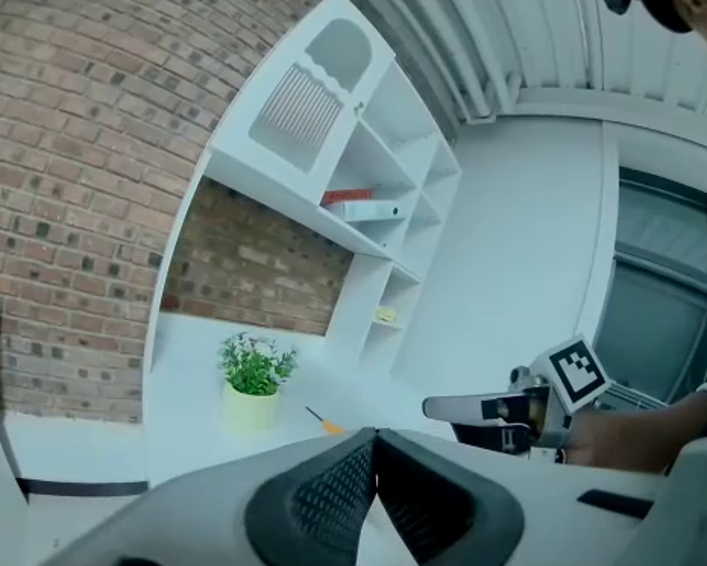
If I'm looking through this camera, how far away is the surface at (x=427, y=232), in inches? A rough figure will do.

Roughly 46 in.

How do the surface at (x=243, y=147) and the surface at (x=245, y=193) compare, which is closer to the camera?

The surface at (x=243, y=147).

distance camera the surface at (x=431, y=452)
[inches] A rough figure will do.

Roughly 3 in.

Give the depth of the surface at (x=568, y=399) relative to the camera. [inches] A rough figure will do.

Roughly 5 in.

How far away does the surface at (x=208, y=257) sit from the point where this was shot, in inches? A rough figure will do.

Roughly 29 in.

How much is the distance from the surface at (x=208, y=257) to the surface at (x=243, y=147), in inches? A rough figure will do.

Roughly 17 in.

